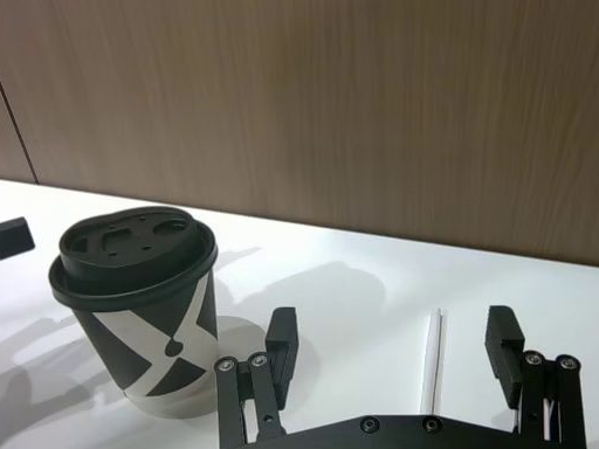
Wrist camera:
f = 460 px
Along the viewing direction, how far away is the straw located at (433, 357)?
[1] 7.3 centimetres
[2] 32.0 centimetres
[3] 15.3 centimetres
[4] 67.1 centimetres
2
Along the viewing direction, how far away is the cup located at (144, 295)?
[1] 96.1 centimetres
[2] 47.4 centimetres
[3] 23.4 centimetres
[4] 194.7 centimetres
3
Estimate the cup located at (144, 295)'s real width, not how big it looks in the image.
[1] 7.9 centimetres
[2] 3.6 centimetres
1
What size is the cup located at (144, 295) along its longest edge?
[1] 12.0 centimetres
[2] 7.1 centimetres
1
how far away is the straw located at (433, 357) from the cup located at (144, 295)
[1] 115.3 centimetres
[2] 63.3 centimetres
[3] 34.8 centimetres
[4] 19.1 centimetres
4
